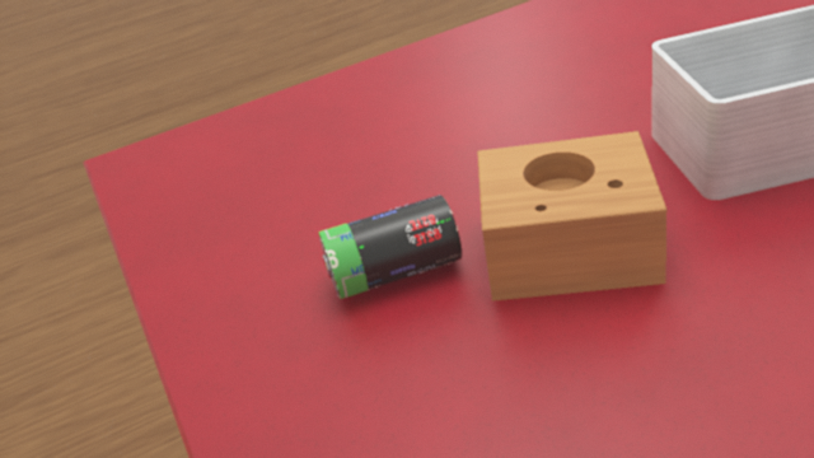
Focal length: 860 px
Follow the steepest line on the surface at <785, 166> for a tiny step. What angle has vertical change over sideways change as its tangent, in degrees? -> 90
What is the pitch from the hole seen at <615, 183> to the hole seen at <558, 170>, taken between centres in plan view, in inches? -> 1
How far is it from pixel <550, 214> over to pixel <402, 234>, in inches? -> 3
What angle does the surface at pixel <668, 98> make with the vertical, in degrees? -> 0
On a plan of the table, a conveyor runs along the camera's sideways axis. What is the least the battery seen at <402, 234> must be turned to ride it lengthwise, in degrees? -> 17
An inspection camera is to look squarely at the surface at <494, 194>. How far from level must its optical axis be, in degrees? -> 90
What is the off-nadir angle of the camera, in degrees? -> 55
